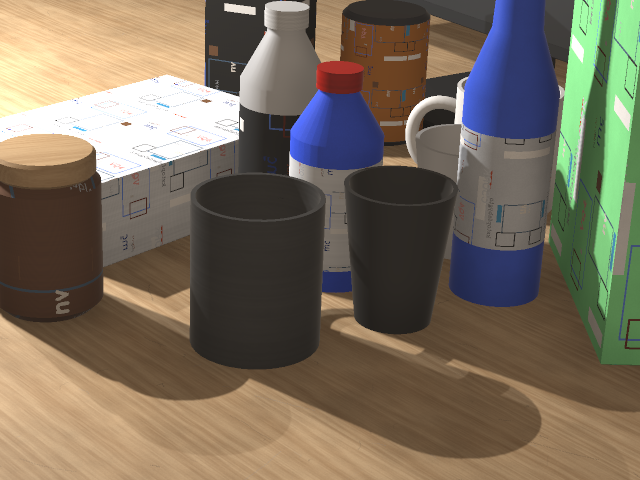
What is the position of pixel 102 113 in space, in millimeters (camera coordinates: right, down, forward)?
(-163, -95, 1076)

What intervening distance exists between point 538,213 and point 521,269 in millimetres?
38

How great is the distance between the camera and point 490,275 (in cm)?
92.5

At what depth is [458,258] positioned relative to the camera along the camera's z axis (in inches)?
36.90

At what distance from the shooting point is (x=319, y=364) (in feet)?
2.789

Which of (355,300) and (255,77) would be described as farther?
(255,77)

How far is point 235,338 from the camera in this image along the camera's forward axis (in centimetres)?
83.4

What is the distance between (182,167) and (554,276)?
26.7cm

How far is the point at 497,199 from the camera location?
904mm

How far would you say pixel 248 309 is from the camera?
32.51 inches

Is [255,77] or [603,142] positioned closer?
[603,142]

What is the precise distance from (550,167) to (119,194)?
0.931 feet

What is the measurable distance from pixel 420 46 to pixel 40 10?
1.873ft

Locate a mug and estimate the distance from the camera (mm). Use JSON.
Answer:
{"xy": [256, 269], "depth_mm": 816}

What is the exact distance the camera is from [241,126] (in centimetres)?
98.8

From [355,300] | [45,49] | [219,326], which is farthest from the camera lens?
[45,49]

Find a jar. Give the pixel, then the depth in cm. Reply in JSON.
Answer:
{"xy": [50, 227], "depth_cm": 85.7}

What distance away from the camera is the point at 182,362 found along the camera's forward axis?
0.846 m

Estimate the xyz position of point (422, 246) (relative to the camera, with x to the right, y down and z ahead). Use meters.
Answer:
(0.062, 0.004, 0.863)
